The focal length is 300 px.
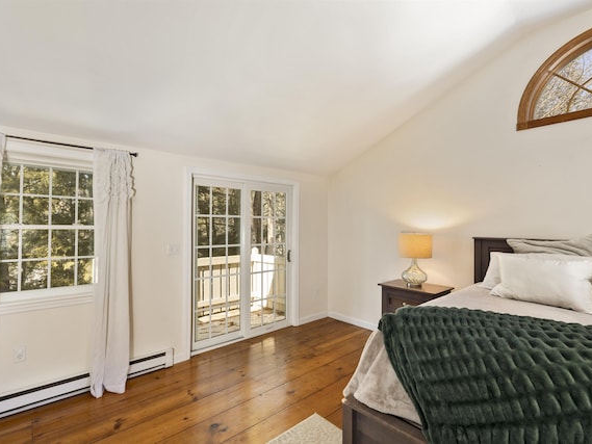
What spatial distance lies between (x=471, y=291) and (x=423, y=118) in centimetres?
207

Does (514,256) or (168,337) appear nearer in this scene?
(514,256)

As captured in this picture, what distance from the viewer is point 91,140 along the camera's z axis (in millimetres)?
2586

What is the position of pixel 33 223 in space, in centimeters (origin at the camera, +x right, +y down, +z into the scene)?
(-205, 1, 243)

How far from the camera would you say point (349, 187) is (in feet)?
13.9

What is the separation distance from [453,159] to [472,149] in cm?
21

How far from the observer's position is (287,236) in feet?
13.3

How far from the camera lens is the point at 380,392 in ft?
4.59

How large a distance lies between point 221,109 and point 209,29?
0.74 m

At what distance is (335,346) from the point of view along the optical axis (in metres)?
3.34

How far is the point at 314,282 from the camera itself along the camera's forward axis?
4291 millimetres

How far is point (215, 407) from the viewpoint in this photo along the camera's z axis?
225 cm

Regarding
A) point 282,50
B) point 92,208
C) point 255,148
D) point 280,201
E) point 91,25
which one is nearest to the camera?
point 91,25

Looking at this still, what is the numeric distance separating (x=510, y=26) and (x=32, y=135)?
3.99 metres

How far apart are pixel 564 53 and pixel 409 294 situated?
8.43 feet

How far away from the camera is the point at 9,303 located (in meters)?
2.25

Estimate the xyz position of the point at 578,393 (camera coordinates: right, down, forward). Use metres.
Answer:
(0.86, 0.52, 0.91)

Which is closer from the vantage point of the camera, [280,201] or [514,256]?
[514,256]

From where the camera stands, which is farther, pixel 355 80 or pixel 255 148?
pixel 255 148

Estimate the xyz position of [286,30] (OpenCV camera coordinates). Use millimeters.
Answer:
(-61, -1315, 2090)

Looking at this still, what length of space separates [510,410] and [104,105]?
2880 mm

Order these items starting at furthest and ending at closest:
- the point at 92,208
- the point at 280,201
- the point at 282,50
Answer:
the point at 280,201 > the point at 92,208 > the point at 282,50

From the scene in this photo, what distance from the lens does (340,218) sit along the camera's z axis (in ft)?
14.2
